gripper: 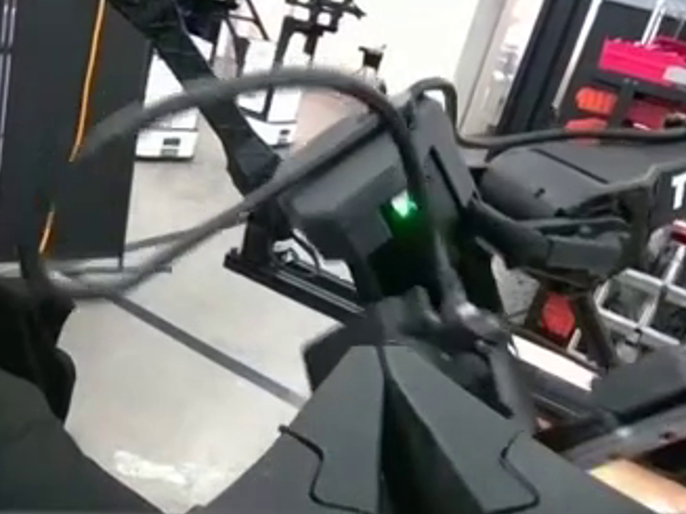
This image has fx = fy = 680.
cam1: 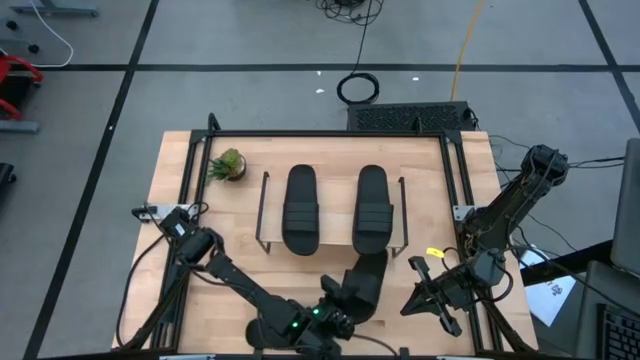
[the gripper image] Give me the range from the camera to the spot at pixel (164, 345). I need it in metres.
2.06
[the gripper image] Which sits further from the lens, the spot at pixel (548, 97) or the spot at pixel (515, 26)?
spot at pixel (515, 26)
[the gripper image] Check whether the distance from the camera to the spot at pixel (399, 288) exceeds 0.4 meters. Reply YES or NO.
NO
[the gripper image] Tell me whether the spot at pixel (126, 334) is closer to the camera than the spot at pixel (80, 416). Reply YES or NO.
NO
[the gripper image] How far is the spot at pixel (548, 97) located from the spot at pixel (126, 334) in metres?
1.72
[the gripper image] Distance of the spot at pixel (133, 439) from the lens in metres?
1.63
